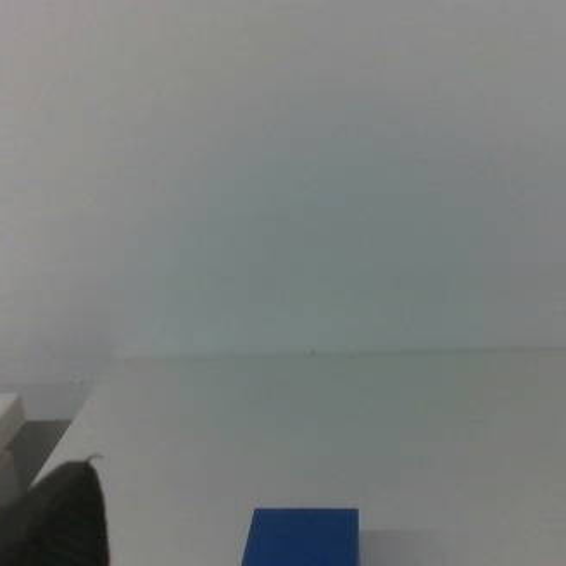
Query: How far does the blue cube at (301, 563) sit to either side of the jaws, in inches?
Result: Something like 0.5 in to the left.
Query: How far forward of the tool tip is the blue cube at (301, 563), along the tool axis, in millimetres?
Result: 181 mm more.
